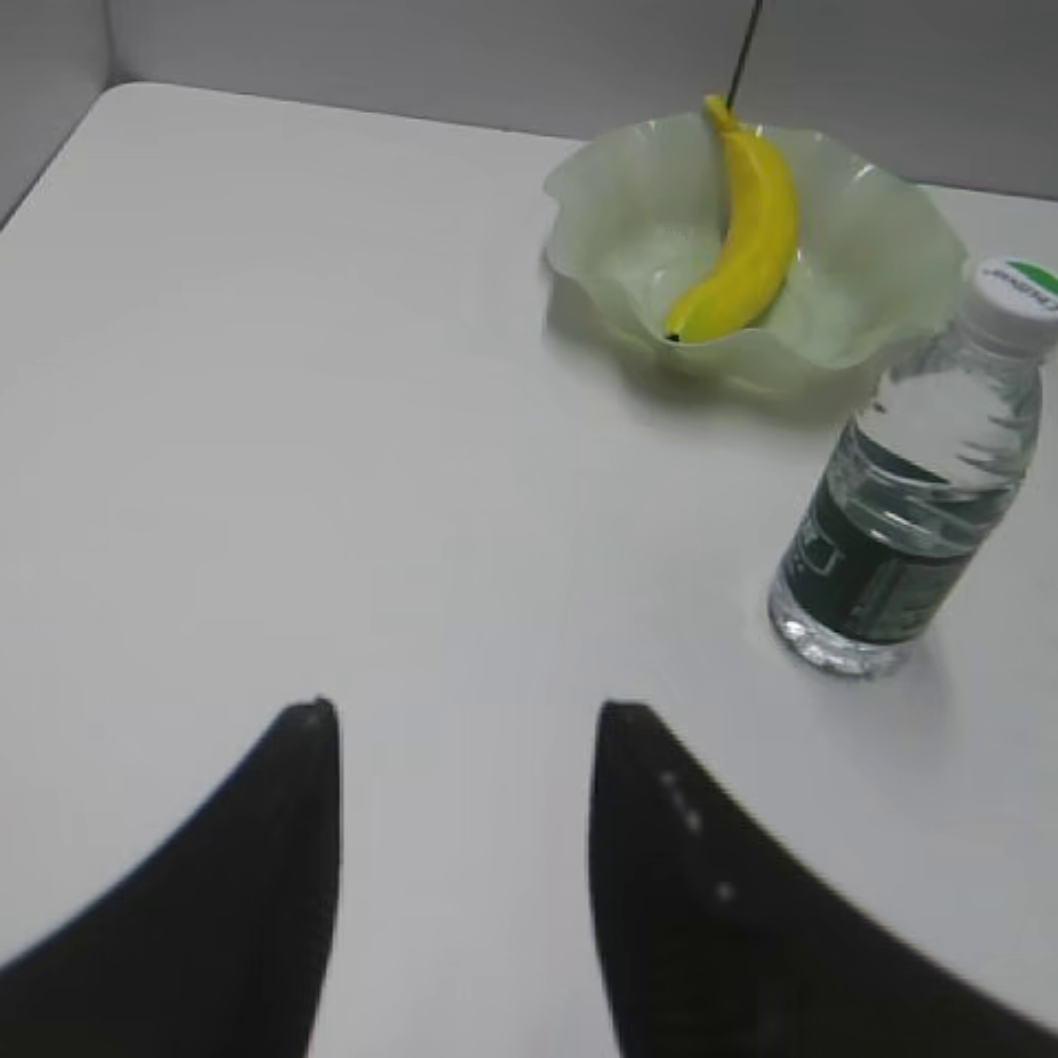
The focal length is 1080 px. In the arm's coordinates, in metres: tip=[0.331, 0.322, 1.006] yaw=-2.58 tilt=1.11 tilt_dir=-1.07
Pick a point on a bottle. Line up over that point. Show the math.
Bottle: at (904, 508)
Spot straight below the gripper: below the picture
Gap right in the picture ≈ 0.170 m
Gap up in the picture ≈ 0.186 m
Picture right, in the arm's axes = (cos(yaw), sin(yaw)) = (cos(-2.58), sin(-2.58)) = (-0.846, -0.533)
Picture up, in the arm's axes = (-sin(yaw), cos(yaw)) = (0.533, -0.846)
Move = gap right × picture right + gap up × picture up = 0.170 × (-0.846, -0.533) + 0.186 × (0.533, -0.846) = (-0.045, -0.248) m
Target = tip + move = (0.331, 0.322) + (-0.045, -0.248) = (0.286, 0.074) m
Length of the move = √((-0.045)² + (-0.248)²) = 0.252 m
Already lined up (within 0.02 m)? 0.252 ≥ 0.02, so no
